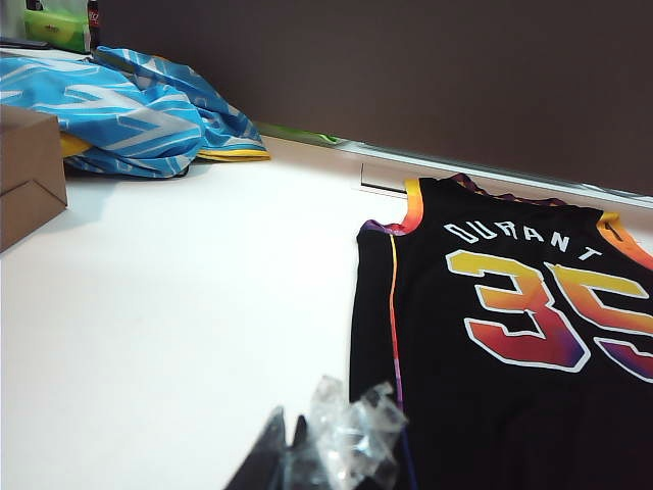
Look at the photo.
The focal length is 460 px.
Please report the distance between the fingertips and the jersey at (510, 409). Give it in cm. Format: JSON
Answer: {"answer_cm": 26.4}
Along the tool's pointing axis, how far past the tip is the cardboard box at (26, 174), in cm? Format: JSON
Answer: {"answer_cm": 30.9}
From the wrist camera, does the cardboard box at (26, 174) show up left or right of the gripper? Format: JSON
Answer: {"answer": "left"}
